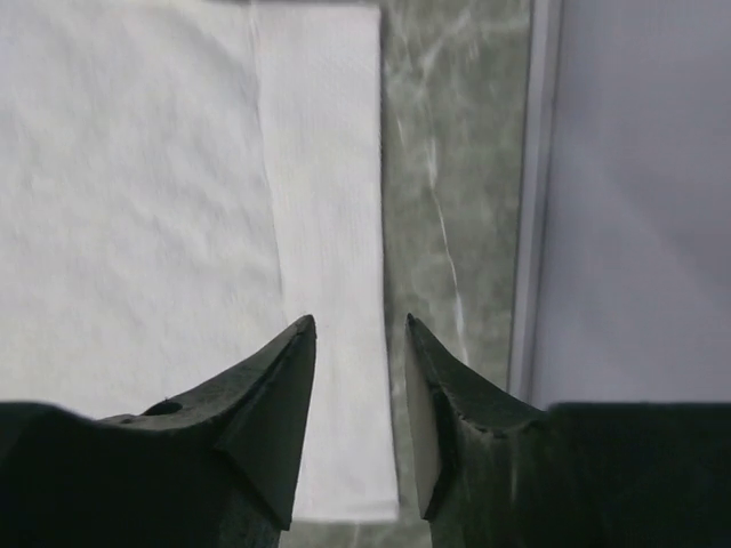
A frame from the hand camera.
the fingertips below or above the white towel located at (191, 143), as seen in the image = below
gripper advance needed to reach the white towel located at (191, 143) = 163 mm
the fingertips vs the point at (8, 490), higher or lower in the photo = higher
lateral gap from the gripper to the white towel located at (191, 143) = left by 113 mm
